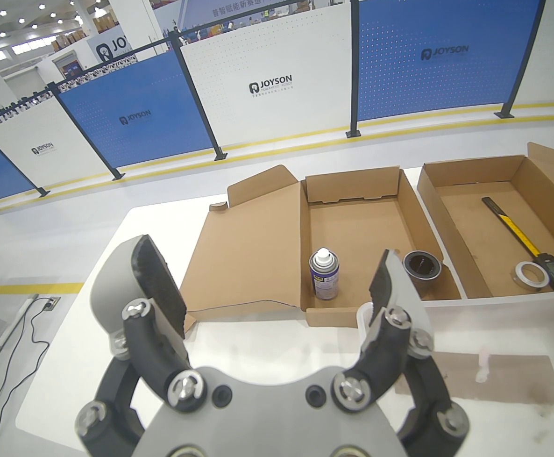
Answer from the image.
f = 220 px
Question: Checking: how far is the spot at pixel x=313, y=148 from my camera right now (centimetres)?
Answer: 226.5cm

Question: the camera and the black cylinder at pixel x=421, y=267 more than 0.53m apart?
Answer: nope

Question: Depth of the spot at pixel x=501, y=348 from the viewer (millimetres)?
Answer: 290mm

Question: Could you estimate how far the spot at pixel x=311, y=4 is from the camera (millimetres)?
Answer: 1740mm

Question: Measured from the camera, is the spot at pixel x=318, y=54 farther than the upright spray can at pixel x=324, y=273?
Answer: yep

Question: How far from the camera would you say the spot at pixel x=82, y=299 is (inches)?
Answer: 19.6in

